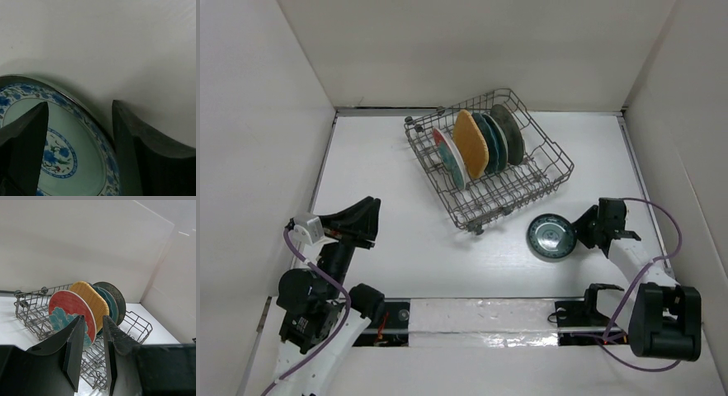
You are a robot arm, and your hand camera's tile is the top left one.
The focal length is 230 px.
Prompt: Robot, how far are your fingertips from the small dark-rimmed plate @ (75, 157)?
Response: Approximately 44 mm

